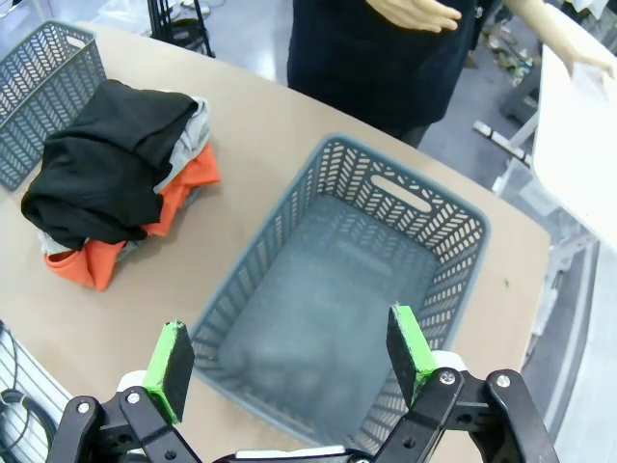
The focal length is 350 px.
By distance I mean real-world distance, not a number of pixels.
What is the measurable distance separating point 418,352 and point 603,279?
1.975 m

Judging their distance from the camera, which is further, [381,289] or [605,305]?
[605,305]

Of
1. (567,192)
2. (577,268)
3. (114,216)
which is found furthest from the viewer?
(577,268)

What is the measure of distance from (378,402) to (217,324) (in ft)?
0.689

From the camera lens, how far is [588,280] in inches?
56.81

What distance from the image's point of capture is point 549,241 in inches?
20.25

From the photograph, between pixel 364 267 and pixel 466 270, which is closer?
pixel 466 270

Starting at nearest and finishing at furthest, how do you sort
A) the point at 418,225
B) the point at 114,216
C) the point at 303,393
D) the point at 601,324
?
the point at 114,216
the point at 303,393
the point at 418,225
the point at 601,324

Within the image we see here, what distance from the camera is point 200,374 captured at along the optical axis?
282 millimetres

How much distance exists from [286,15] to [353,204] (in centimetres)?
211.3

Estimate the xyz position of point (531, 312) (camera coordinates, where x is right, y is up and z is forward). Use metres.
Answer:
(0.347, -0.111, 0.462)

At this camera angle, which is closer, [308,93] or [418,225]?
[418,225]

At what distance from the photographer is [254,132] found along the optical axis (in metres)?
0.537

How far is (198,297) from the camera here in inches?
17.04

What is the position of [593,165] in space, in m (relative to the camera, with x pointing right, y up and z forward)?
(0.684, 0.181, 0.628)

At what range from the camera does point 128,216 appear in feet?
1.175

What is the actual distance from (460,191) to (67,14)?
3.119 metres

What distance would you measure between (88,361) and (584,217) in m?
0.903

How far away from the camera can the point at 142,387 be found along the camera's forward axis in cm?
9.0

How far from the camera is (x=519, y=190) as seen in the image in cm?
158.1

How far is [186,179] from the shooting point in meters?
0.432

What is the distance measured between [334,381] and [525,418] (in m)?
0.359

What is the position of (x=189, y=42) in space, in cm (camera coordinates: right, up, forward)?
(-72.1, 120.0, 181.6)
